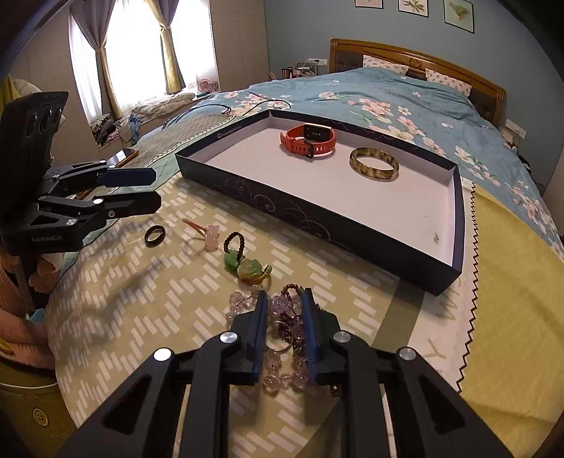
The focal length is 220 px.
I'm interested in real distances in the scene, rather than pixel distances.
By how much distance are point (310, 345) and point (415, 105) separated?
3.935 feet

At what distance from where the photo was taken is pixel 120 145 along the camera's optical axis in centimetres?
140.3

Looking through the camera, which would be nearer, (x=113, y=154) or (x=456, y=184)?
(x=456, y=184)

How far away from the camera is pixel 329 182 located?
0.696ft

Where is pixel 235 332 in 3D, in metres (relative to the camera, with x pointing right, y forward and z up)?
(-0.020, 0.083, -0.036)

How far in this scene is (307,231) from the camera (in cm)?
17.0

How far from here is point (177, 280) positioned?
0.482ft

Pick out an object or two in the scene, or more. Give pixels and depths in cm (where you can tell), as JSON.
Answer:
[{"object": "orange watch", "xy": [308, 140]}, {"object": "black ring", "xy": [154, 235]}, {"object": "phone", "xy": [123, 155], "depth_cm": 31.2}, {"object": "mottled bangle", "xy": [374, 164]}, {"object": "dark blue box lid", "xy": [317, 218], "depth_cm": 15.2}]

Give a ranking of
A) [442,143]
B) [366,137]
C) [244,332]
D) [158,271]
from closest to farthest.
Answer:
[244,332]
[158,271]
[366,137]
[442,143]

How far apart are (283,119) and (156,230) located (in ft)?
0.843

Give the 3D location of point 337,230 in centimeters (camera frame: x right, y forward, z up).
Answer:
(3.8, 14.8, 0.9)

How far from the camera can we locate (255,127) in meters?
0.305

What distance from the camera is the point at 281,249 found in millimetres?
161

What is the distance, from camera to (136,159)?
0.298 m

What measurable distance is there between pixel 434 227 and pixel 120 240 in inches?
12.16

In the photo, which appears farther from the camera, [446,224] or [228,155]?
[228,155]

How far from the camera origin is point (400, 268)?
0.132m

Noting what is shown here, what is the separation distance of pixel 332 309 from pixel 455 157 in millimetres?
685
